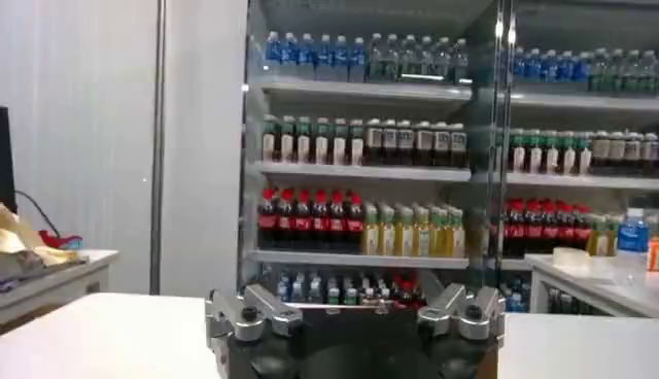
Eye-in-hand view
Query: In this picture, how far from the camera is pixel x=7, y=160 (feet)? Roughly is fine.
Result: 3 feet
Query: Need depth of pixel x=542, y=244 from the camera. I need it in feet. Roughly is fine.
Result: 5 feet
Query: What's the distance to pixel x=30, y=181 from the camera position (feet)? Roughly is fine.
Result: 6 feet
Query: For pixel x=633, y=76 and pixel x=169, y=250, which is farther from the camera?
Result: Pixel x=169, y=250
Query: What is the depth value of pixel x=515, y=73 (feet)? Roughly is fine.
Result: 5 feet
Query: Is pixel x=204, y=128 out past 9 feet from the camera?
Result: Nope
